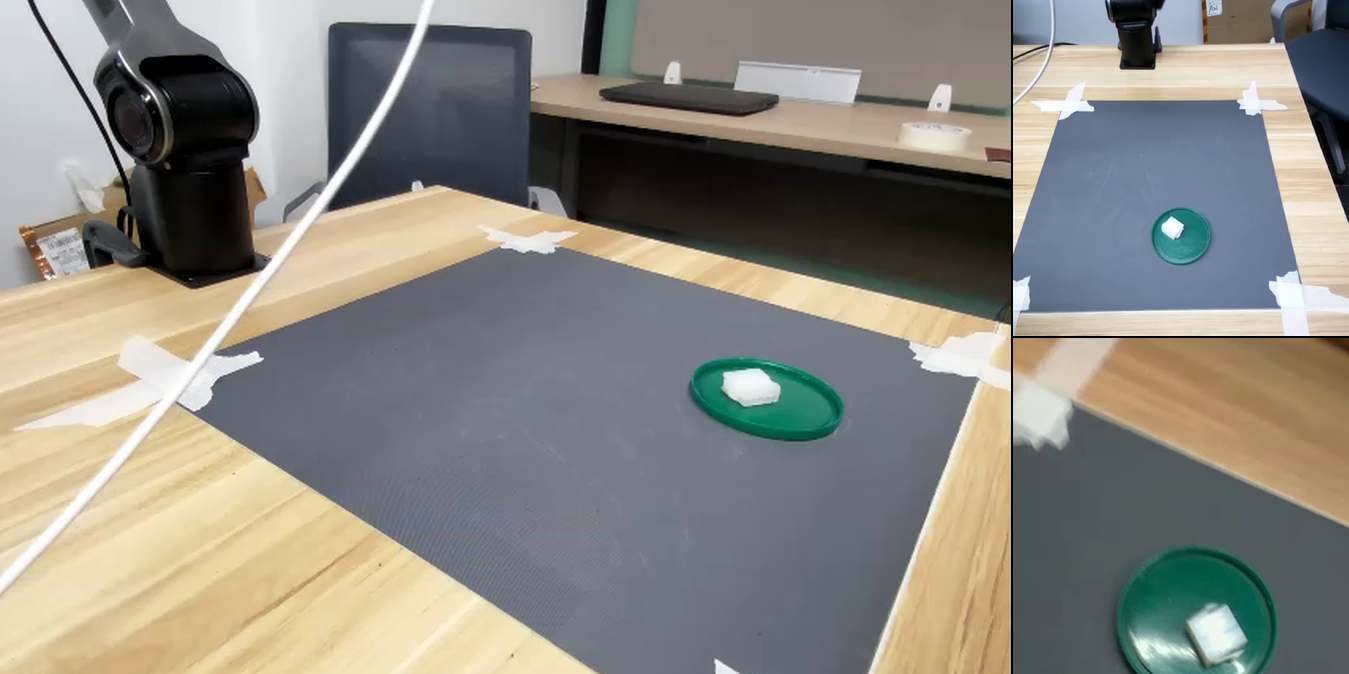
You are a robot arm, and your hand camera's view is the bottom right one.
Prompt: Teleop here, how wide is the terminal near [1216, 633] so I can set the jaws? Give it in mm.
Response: roughly 28mm

